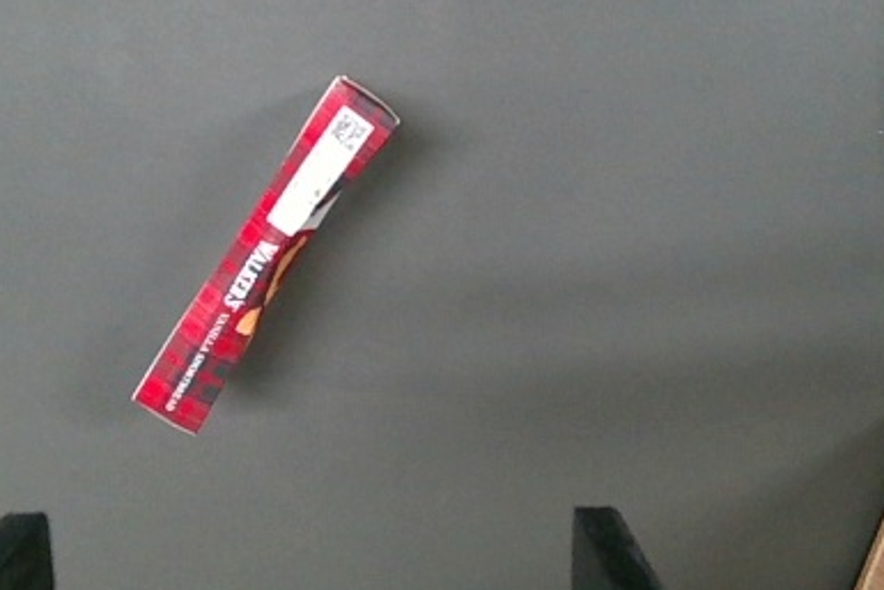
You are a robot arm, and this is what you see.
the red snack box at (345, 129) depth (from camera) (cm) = 47
